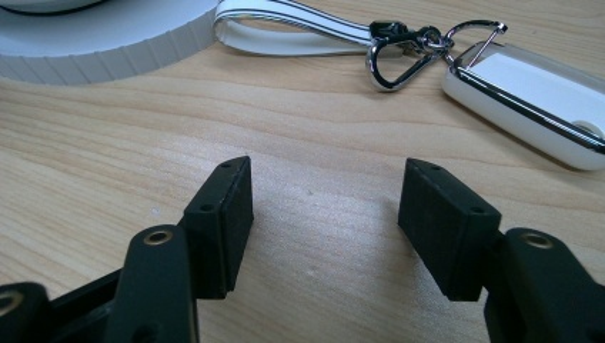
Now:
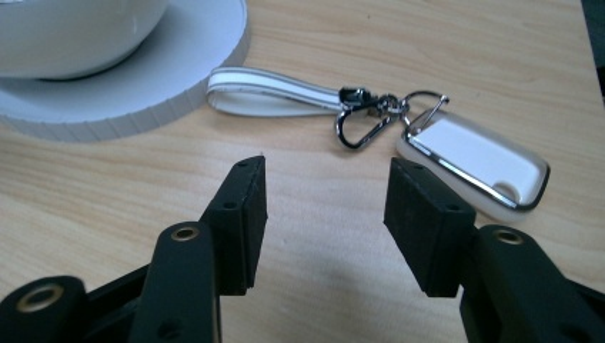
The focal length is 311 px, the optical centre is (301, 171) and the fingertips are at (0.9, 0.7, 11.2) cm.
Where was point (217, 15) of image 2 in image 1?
out of view
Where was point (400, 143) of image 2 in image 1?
[446, 80]
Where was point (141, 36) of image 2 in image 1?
out of view
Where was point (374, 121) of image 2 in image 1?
[411, 60]
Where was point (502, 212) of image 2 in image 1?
[586, 153]
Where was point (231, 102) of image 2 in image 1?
[243, 38]
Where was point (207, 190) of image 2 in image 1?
[213, 137]
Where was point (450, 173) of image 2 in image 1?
[514, 108]
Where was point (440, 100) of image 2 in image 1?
[495, 30]
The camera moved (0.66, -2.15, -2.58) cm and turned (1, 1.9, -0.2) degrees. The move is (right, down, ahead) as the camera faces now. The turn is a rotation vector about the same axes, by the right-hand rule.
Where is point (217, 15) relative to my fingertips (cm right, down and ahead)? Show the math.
In image 1: out of view, so can't triangulate
Estimated depth ≈ 19.8 cm
Right of the camera = (x - centre x) × depth / focal length = (217 - 301) × 19.8 / 311 = -5.3 cm
Down from the camera = (y - centre y) × depth / focal length = (15 - 171) × 19.8 / 311 = -9.9 cm
From the fingertips = (right, down, depth) - fingertips = (-5.3, -9.9, 19.8) - (0.9, 0.7, 11.2) = (-6.2, -10.6, 8.6) cm
Would closing now pinch that exact spot? no
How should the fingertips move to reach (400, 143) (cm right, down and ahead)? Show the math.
In image 1: (446, 80)
Lens distortion: small
Corrected for the turn = (446, 80) rotated by (-1, -1.9, 0.2) degrees = (433, 88)
Parallax in y = 88 - 143 = -55 px
Pixels from centre = 88 - 171 = -83 px
Depth = (focal length × move down - pixels from centre × move ahead) / parallax = (311 × (-2.15) - (-83) × (-2.58)) / (-55) = (-668.65 - 214.14) / (-55) = -882.79 / (-55) = 16.1 cm
Right of the camera = (x - centre x) × depth / focal length = (400 - 301) × 16.1 / 311 = 5.1 cm
Down from the camera = (y - centre y) × depth / focal length = (143 - 171) × 16.1 / 311 = -1.4 cm
From the fingertips = (right, down, depth) - fingertips = (5.1, -1.4, 16.1) - (0.9, 0.7, 11.2) = (4.2, -2.1, 4.9) cm
Would closing now pinch that exact spot? no
